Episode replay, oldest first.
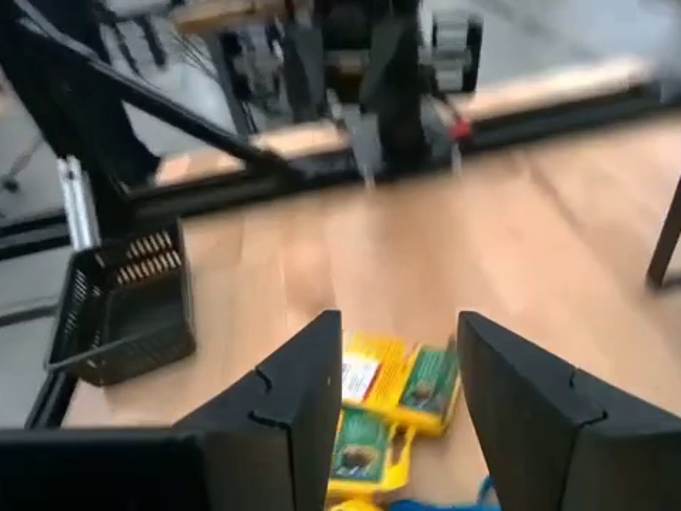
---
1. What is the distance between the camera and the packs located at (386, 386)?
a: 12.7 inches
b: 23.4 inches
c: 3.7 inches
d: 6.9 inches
a
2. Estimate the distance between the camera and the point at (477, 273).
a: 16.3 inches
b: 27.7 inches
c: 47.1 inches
a
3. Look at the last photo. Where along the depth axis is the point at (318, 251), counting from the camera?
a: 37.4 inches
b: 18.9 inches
b
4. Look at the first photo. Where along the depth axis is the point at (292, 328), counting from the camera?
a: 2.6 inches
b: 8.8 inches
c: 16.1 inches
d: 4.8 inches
c
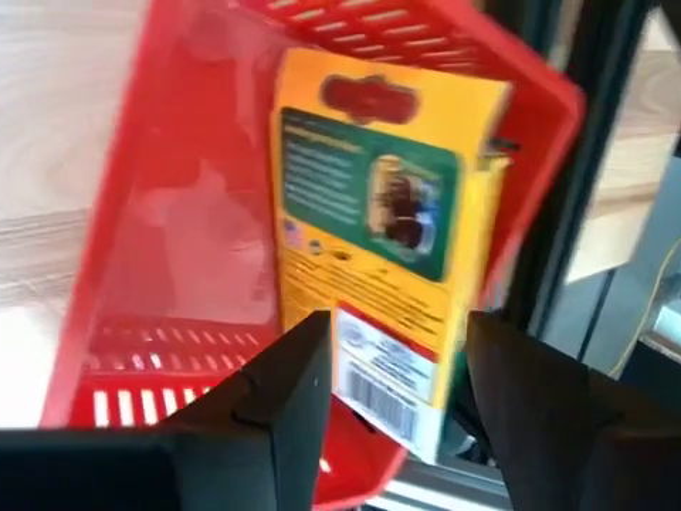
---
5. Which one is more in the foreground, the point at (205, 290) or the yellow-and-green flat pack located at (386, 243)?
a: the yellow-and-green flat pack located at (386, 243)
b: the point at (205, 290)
a
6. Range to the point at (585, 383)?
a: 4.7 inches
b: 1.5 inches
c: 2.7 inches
c
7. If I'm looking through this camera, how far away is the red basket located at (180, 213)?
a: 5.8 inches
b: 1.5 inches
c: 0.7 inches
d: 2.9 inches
a
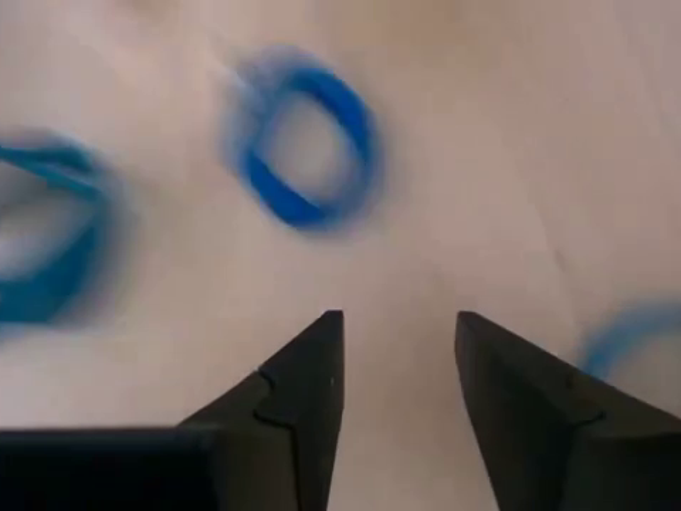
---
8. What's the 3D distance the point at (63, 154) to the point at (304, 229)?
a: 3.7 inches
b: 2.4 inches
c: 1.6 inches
a
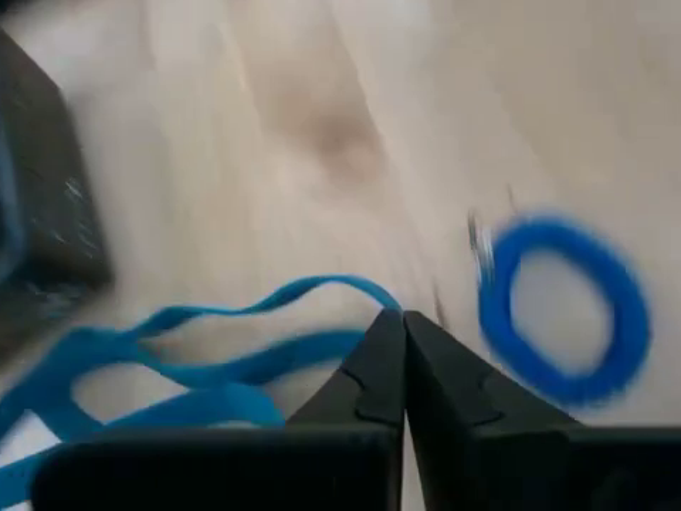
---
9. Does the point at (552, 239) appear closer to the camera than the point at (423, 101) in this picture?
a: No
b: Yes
b
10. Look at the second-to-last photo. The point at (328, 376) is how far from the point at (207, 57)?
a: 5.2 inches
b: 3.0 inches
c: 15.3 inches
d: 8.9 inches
a
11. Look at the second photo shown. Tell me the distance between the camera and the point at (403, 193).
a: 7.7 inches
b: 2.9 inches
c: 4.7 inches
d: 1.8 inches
c
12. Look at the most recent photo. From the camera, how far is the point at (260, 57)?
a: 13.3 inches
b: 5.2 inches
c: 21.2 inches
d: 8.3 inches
d
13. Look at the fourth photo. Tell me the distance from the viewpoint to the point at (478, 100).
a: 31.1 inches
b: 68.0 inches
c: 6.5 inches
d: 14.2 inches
c
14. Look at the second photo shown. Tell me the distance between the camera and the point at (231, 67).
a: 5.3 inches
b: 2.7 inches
a
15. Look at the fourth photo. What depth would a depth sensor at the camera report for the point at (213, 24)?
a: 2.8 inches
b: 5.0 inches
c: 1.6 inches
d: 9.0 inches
d
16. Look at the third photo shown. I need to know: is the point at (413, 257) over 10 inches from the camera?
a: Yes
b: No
b
